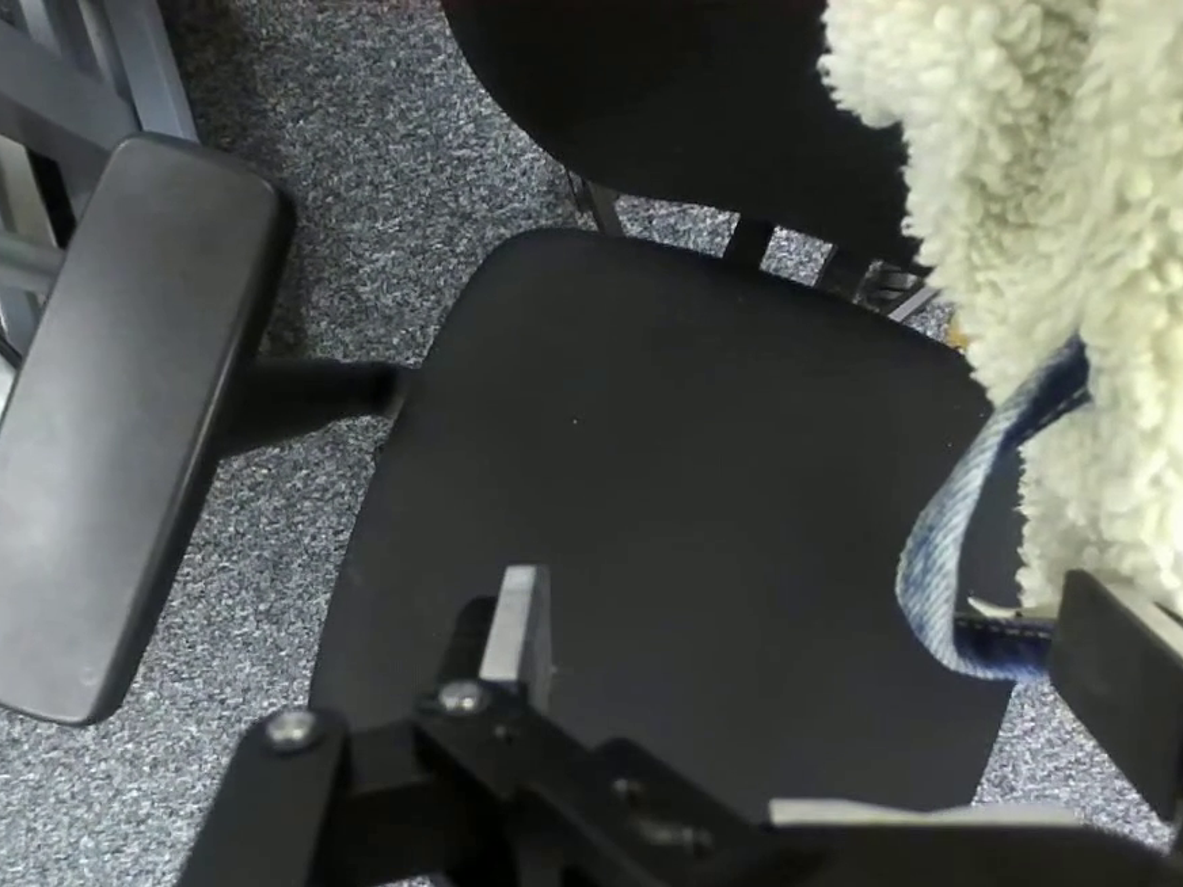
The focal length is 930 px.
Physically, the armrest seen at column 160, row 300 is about 237 millimetres in length.
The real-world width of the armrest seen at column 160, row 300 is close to 83 millimetres.
